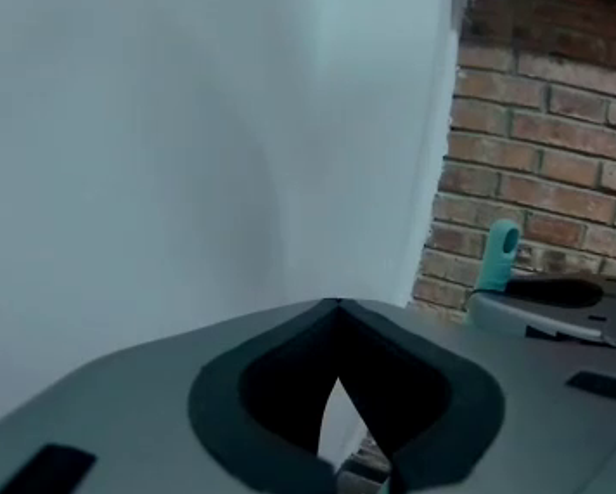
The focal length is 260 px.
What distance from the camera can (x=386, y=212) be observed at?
0.308 m

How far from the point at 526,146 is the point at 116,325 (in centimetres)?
58.7

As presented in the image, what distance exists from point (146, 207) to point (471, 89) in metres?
0.500

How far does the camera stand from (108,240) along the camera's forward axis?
0.163m

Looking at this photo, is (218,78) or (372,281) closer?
(218,78)

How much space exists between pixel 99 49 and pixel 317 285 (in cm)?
35.6

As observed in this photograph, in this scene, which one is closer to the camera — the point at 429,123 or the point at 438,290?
the point at 429,123

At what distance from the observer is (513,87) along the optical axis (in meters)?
0.310

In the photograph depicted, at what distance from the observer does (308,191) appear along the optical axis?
1.144 ft

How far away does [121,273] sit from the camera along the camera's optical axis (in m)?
0.182

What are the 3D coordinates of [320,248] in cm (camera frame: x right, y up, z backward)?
(1.8, -0.3, -36.7)

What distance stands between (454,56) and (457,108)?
0.314 feet

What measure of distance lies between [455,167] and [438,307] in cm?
28.5

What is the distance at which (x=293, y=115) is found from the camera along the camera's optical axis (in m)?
0.281

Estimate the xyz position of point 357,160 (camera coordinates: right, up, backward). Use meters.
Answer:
(0.061, 0.105, -0.303)

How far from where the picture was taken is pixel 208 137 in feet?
0.662

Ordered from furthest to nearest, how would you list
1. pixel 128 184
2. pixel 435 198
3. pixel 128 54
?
1. pixel 435 198
2. pixel 128 184
3. pixel 128 54

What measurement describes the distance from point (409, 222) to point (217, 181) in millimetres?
227

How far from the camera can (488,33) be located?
29.1 centimetres

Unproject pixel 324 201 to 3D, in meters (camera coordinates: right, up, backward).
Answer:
(0.021, 0.059, -0.342)

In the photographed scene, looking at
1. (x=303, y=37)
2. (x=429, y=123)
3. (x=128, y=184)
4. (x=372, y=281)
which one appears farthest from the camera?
(x=372, y=281)

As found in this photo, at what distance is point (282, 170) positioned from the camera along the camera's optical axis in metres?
0.307

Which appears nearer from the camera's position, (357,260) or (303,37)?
(303,37)
